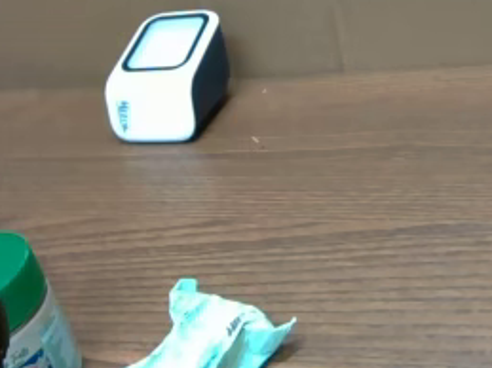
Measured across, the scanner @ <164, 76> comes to 11.2 cm.
